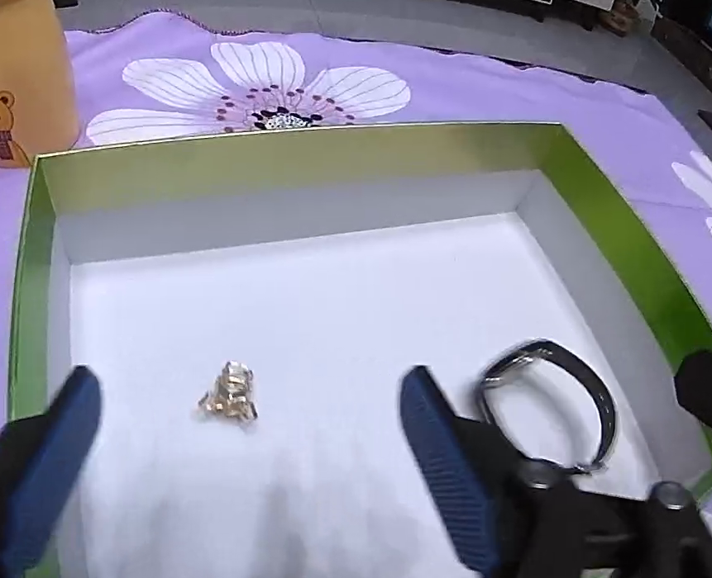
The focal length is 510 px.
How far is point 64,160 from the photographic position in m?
0.172

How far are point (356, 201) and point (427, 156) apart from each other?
0.043m

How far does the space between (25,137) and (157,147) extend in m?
0.126

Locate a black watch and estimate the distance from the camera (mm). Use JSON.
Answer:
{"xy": [559, 406], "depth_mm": 240}

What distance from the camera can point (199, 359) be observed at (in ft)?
0.696

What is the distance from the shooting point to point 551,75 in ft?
1.581

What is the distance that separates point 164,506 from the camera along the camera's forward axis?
17.1 centimetres

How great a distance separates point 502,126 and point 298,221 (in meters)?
0.118

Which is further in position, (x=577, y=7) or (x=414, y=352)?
(x=577, y=7)

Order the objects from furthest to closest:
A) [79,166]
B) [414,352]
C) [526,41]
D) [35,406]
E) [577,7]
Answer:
[577,7]
[526,41]
[414,352]
[79,166]
[35,406]

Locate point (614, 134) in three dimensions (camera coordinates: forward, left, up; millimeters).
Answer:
(436, -259, 140)

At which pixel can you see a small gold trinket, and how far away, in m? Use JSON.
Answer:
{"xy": [228, 402], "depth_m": 0.191}

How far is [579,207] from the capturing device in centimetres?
26.7

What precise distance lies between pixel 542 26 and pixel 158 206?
2.108 metres

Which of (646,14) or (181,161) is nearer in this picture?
(181,161)

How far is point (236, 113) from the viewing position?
12.74 inches

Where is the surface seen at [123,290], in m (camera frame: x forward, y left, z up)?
(0.221, 0.108, -0.002)

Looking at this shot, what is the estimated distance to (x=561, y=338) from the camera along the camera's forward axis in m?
0.267

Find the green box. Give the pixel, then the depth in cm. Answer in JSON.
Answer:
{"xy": [26, 295], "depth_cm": 13.9}

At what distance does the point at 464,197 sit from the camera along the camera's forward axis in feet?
0.938
